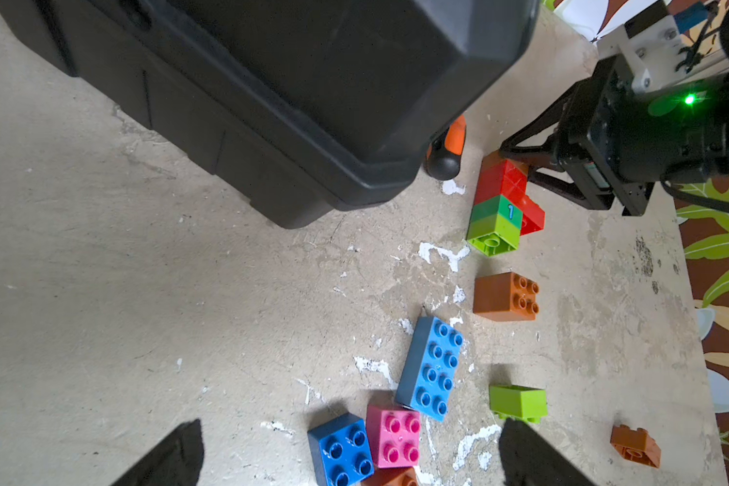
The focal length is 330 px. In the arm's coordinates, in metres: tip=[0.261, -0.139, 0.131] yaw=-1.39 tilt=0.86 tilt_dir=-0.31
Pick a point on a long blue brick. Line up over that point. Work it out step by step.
Long blue brick: pixel (432, 367)
Spot straight below the gripper: (259, 394)
Gap right in the image ≈ 0.118 m
Gap up in the image ≈ 0.013 m
Image right, in the arm's axes = (cos(yaw), sin(yaw)) = (cos(-1.39), sin(-1.39)) = (0.180, -0.984)
Image up, in the arm's axes = (-sin(yaw), cos(yaw)) = (0.984, 0.180)
Move = gap right · image right + gap up · image up = 0.118 · (0.180, -0.984) + 0.013 · (0.984, 0.180) = (0.034, -0.114) m
Target = tip + move = (0.261, -0.139) + (0.034, -0.114) = (0.295, -0.253) m
Distance to move = √(0.034² + (-0.114)²) = 0.119 m
Lined up before the move (within 0.02 m)? 0.119 ≥ 0.02, so no
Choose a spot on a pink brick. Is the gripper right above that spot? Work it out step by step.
Pink brick: pixel (393, 437)
Spot straight below the gripper: (259, 394)
Gap right in the image ≈ 0.083 m
Gap up in the image ≈ -0.027 m
Image right, in the arm's axes = (cos(yaw), sin(yaw)) = (cos(-1.39), sin(-1.39)) = (0.180, -0.984)
Image up, in the arm's axes = (-sin(yaw), cos(yaw)) = (0.984, 0.180)
Move = gap right · image right + gap up · image up = 0.083 · (0.180, -0.984) + (-0.027) · (0.984, 0.180) = (-0.012, -0.087) m
Target = tip + move = (0.261, -0.139) + (-0.012, -0.087) = (0.249, -0.226) m
Distance to move = √((-0.012)² + (-0.087)²) = 0.088 m
Lined up (within 0.02 m)? 0.088 ≥ 0.02, so no
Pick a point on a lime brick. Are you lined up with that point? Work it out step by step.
Lime brick: pixel (517, 401)
Spot straight below the gripper: (259, 394)
Gap right in the image ≈ 0.199 m
Gap up in the image ≈ -0.014 m
Image right, in the arm's axes = (cos(yaw), sin(yaw)) = (cos(-1.39), sin(-1.39)) = (0.180, -0.984)
Image up, in the arm's axes = (-sin(yaw), cos(yaw)) = (0.984, 0.180)
Move = gap right · image right + gap up · image up = 0.199 · (0.180, -0.984) + (-0.014) · (0.984, 0.180) = (0.022, -0.198) m
Target = tip + move = (0.261, -0.139) + (0.022, -0.198) = (0.283, -0.337) m
Distance to move = √(0.022² + (-0.198)²) = 0.199 m
Lined up (within 0.02 m)? 0.199 ≥ 0.02, so no
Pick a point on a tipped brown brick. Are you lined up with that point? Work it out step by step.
Tipped brown brick: pixel (636, 445)
Spot straight below the gripper: (259, 394)
Gap right in the image ≈ 0.388 m
Gap up in the image ≈ -0.066 m
Image right, in the arm's axes = (cos(yaw), sin(yaw)) = (cos(-1.39), sin(-1.39)) = (0.180, -0.984)
Image up, in the arm's axes = (-sin(yaw), cos(yaw)) = (0.984, 0.180)
Move = gap right · image right + gap up · image up = 0.388 · (0.180, -0.984) + (-0.066) · (0.984, 0.180) = (0.005, -0.394) m
Target = tip + move = (0.261, -0.139) + (0.005, -0.394) = (0.266, -0.533) m
Distance to move = √(0.005² + (-0.394)²) = 0.394 m
Lined up (within 0.02 m)? 0.394 ≥ 0.02, so no
